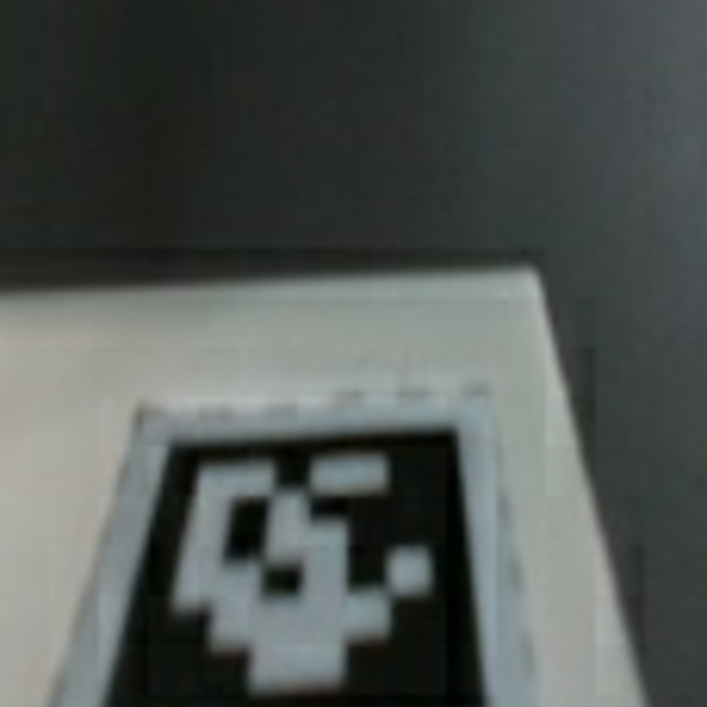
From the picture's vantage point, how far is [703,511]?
0.153 metres

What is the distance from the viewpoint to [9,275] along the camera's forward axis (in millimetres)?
138

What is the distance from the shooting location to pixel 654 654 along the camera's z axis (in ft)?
0.518

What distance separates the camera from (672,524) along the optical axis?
0.501 feet

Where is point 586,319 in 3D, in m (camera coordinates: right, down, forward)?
(0.035, -0.003, 0.144)

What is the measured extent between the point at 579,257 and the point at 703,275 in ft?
0.063

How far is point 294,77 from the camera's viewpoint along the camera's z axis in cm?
13.3

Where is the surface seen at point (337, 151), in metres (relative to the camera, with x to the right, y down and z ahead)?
(-0.002, -0.016, 0.136)

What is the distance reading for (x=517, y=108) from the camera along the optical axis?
5.36 inches

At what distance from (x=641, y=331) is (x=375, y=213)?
0.137 ft

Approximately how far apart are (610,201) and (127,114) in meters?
0.068

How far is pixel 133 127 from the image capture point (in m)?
0.134

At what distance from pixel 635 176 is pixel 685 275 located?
12 mm

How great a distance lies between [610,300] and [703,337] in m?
0.015

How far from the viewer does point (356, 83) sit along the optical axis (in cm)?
13.4

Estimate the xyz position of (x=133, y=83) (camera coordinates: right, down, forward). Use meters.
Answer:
(-0.029, -0.020, 0.133)

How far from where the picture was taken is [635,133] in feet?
0.453
